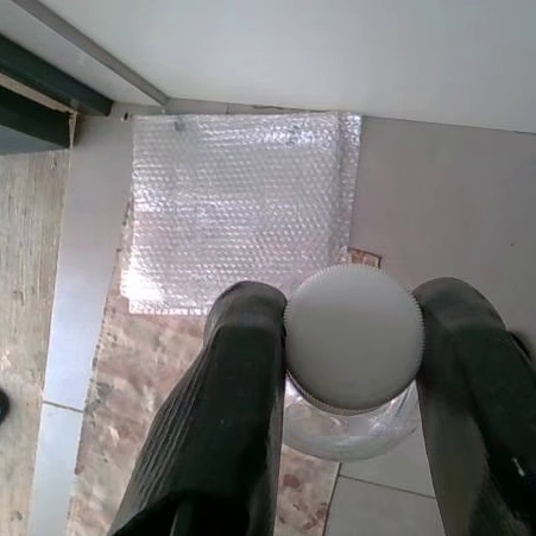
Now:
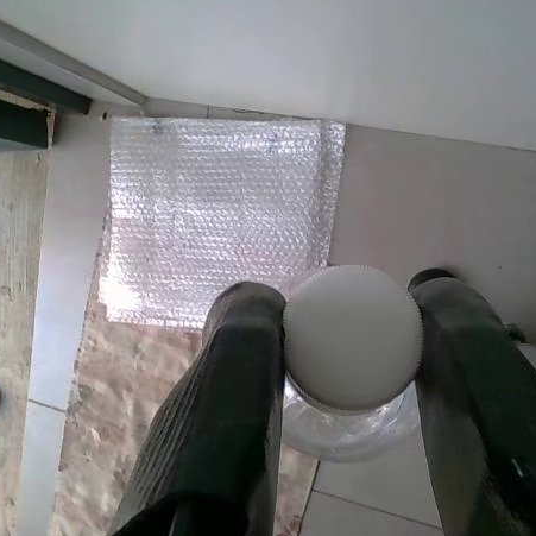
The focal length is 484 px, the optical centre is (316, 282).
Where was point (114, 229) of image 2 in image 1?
[137, 223]
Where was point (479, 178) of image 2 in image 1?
[488, 161]
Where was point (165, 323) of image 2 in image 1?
[189, 312]
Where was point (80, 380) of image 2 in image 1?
[98, 378]
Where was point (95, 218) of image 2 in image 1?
[115, 214]
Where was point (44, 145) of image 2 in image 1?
[66, 145]
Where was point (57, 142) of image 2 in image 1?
[78, 142]
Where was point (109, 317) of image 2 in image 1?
[132, 309]
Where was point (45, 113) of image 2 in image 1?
[67, 115]
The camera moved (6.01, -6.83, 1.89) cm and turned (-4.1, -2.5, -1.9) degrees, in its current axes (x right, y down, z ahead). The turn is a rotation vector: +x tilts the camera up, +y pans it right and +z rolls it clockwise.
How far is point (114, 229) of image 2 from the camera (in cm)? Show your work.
Match in image 1: (137, 223)
Lens distortion: small
Corrected for the turn = (137, 223) rotated by (4.1, 2.5, 1.9) degrees = (161, 183)
Parallax in x = 161 - 114 = 47 px
Pixels from centre = 161 - 316 = -155 px
Depth = (focal length * move right - pixels from centre * move ahead) / parallax = (484 * 6.01 - (-155) * 1.89) / 47 = (2908.84 - (-292.95)) / 47 = 3201.79 / 47 = 68.1 cm
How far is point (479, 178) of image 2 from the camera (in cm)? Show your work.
Match in image 1: (488, 161)
Lens distortion: small
Corrected for the turn = (488, 161) rotated by (4.1, 2.5, 1.9) degrees = (521, 127)
Parallax in y = 127 - 178 = -51 px
Pixels from centre = 127 - 282 = -155 px
Depth = (focal length * move down - pixels from centre * move ahead) / parallax = (484 * (-6.83) - (-155) * 1.89) / (-51) = (-3305.72 - (-292.95)) / (-51) = -3012.77 / (-51) = 59.1 cm
